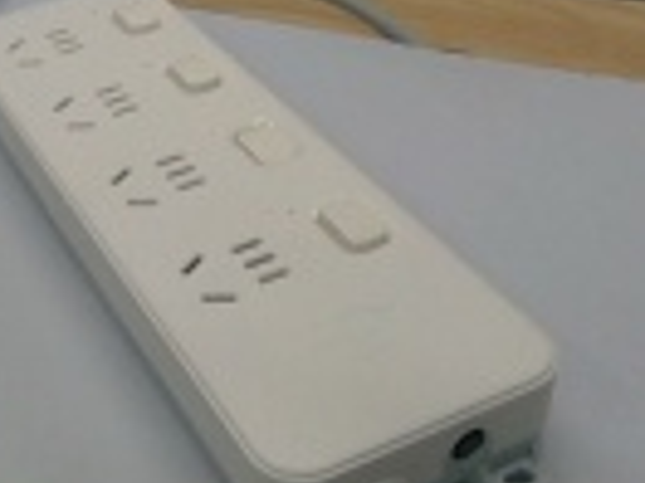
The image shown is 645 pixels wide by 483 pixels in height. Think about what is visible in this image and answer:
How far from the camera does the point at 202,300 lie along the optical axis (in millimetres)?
240

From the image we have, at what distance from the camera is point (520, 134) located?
0.345 metres

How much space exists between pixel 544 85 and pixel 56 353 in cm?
19.0

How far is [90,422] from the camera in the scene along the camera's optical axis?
247 millimetres

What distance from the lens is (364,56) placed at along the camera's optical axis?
0.382 metres

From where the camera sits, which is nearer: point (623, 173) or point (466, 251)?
point (466, 251)

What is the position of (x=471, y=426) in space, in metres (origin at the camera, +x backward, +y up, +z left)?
(-0.221, -0.037, -0.028)

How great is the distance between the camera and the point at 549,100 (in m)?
0.361

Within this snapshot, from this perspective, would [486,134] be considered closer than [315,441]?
No

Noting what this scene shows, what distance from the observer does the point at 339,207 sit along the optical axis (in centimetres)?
26.3

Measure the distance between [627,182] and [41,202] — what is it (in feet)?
0.547

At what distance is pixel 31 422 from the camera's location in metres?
0.246

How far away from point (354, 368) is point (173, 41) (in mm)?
149

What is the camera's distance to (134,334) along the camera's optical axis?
0.251 metres

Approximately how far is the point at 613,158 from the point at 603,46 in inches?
4.28

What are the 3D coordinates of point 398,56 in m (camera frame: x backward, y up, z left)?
(-0.382, 0.064, -0.024)

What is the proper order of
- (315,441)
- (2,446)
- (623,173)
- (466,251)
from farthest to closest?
(623,173) > (466,251) > (2,446) > (315,441)

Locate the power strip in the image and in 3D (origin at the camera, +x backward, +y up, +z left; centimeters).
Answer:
[251, 246], at (-25.6, -0.1, 1.8)
